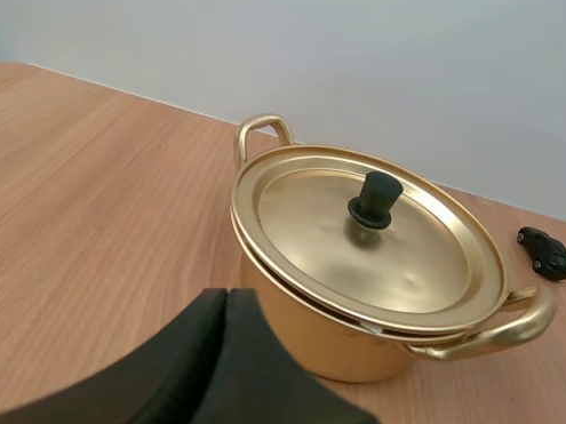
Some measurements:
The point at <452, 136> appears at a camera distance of 466 mm.
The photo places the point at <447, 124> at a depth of 458 mm.
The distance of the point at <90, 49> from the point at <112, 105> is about 69 mm.
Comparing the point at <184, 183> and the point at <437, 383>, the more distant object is the point at <184, 183>.
